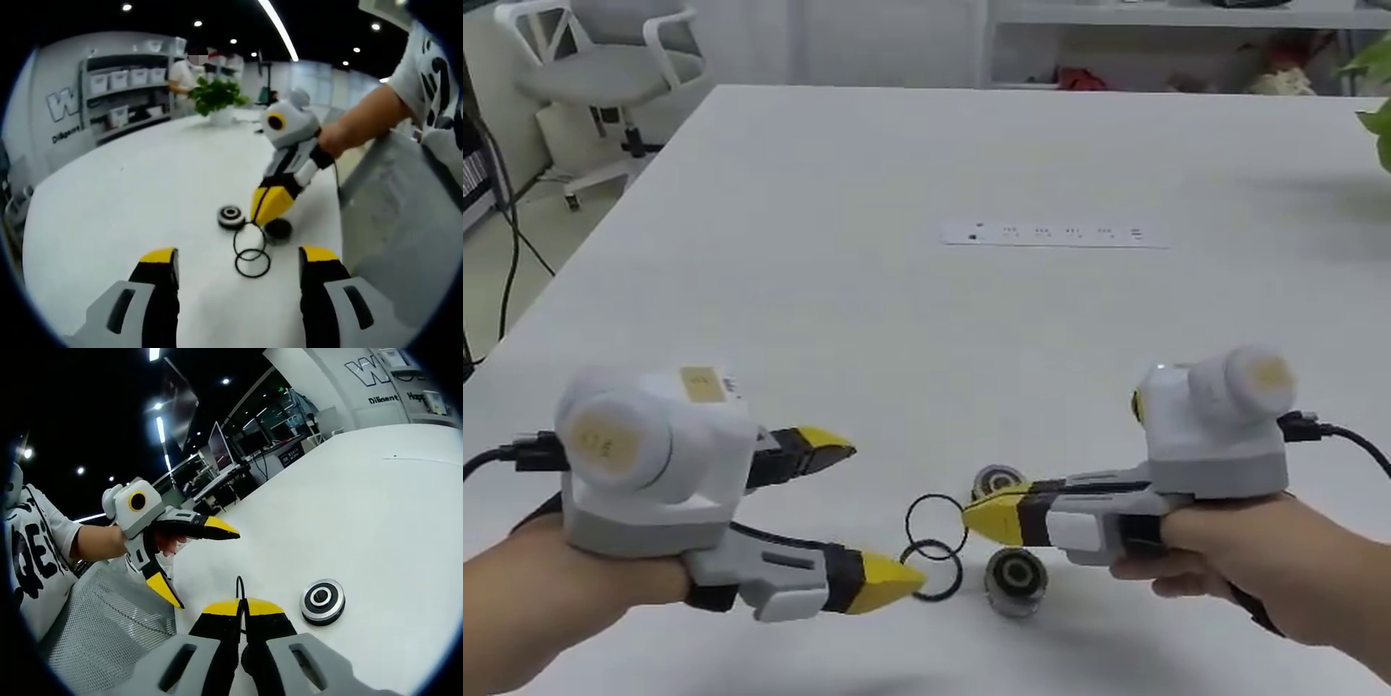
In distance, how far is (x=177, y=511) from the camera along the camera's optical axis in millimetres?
226

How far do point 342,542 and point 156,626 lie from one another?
1.067ft

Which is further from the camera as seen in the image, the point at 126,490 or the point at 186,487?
the point at 186,487

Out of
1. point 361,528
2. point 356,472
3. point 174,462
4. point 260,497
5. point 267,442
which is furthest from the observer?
point 174,462

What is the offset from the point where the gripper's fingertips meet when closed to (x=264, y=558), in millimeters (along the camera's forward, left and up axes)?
(109, -38, 12)

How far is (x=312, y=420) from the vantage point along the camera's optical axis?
1.587 metres

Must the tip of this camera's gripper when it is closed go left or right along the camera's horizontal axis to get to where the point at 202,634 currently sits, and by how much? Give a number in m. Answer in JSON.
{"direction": "left", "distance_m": 0.021}

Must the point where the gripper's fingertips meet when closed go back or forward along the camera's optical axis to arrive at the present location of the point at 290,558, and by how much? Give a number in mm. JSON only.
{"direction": "forward", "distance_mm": 75}

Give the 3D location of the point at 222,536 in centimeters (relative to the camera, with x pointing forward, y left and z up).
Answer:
(19.9, 2.0, -1.4)

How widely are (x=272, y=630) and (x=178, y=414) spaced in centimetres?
84.5

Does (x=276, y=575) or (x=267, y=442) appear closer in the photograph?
(x=276, y=575)

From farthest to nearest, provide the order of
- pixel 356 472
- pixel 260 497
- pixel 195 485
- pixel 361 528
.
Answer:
1. pixel 195 485
2. pixel 260 497
3. pixel 356 472
4. pixel 361 528

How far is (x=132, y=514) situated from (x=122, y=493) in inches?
1.34

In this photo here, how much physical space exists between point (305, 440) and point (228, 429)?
296.9 centimetres

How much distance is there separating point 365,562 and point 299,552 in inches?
3.77

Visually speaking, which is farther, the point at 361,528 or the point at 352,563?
the point at 361,528

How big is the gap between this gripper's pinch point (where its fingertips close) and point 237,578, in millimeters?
102

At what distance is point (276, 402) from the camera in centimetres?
258.6

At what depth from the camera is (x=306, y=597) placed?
119 millimetres

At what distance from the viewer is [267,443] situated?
91.59 inches

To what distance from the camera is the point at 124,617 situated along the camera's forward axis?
0.172 m

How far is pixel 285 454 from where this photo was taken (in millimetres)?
1796

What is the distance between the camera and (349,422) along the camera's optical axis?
1264 mm

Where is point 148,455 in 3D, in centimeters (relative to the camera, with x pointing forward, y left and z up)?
(314.1, 228.6, 181.9)

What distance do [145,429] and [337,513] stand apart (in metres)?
3.450

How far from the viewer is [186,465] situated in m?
4.068

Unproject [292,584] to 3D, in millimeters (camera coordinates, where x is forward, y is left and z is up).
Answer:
(162, -64, -68)
